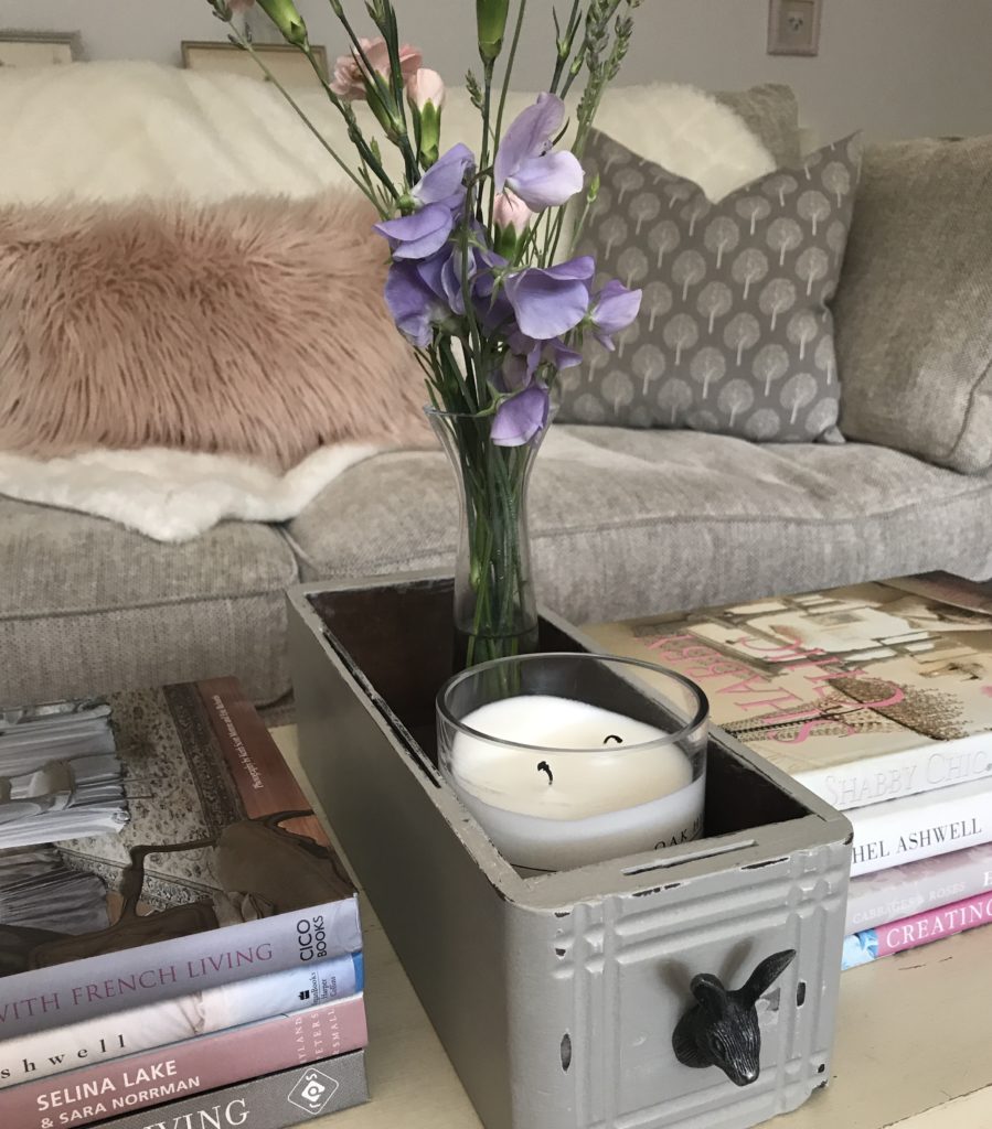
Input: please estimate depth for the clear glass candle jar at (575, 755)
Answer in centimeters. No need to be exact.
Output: 69 cm
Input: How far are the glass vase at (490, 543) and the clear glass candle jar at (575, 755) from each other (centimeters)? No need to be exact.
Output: 16 cm
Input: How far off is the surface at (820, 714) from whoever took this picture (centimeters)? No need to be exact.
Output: 85 cm
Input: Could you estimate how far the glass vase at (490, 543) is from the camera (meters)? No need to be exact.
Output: 0.82 m
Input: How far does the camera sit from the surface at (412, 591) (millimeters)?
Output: 989 mm
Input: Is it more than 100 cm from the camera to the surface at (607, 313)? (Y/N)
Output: N
